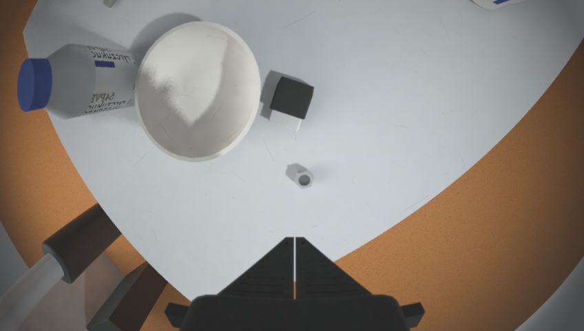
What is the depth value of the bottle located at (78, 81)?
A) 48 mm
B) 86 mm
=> B) 86 mm
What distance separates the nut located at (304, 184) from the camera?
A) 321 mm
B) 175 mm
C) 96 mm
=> B) 175 mm
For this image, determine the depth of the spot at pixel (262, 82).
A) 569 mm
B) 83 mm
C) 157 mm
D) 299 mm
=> C) 157 mm
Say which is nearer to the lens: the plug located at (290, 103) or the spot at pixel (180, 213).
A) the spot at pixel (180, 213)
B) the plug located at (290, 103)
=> B) the plug located at (290, 103)
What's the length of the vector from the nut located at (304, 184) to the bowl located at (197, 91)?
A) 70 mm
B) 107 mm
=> B) 107 mm
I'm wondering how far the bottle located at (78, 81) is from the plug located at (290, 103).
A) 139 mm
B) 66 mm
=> A) 139 mm
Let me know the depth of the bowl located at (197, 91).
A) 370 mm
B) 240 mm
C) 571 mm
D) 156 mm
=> D) 156 mm
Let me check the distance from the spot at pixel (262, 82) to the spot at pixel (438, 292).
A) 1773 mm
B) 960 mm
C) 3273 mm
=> A) 1773 mm
